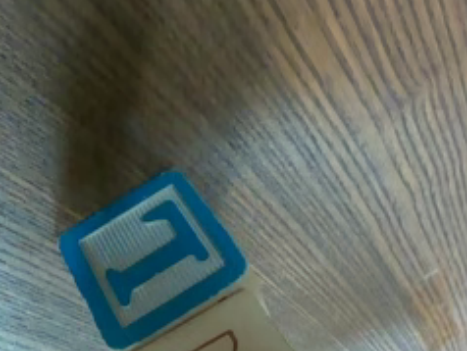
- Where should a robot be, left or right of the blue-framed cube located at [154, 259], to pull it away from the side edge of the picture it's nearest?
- right
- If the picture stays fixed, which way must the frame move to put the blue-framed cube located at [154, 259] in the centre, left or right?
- left
